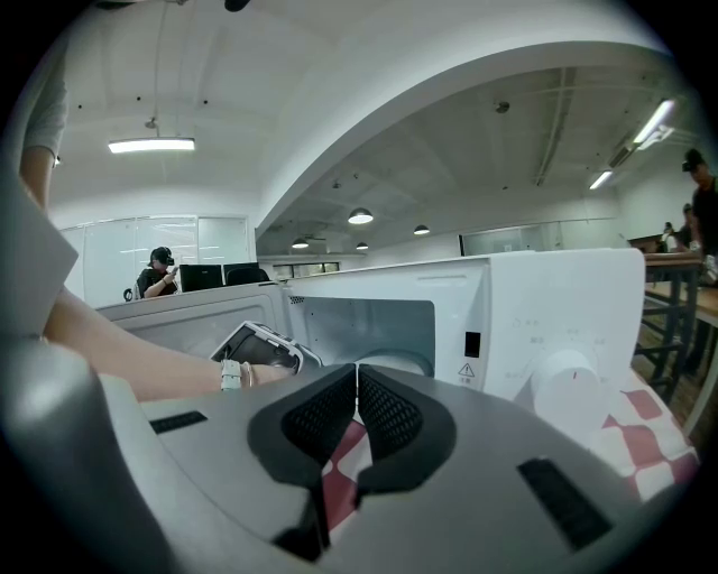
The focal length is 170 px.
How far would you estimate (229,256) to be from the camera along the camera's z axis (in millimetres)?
2617

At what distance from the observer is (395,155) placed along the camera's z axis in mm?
2814

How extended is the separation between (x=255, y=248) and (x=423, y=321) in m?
3.43

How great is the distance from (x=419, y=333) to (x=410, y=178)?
4.35 metres

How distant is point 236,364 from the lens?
0.13 meters

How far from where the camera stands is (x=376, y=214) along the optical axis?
5.52 meters

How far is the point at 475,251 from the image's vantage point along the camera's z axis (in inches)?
194.75

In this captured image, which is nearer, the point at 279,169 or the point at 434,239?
the point at 279,169

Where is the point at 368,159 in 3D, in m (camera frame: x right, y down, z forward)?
(0.154, -2.518, 2.926)

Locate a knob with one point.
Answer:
[567, 380]

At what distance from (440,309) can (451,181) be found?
16.506 feet

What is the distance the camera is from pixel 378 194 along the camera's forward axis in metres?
4.27

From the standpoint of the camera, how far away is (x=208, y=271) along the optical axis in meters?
1.15

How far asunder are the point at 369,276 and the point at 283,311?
8.82 inches

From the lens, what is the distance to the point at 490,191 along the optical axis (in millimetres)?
3802

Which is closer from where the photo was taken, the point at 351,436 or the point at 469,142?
the point at 351,436

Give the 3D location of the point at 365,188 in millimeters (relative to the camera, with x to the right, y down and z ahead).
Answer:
(110, -2437, 3919)

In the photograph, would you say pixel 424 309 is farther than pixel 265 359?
Yes
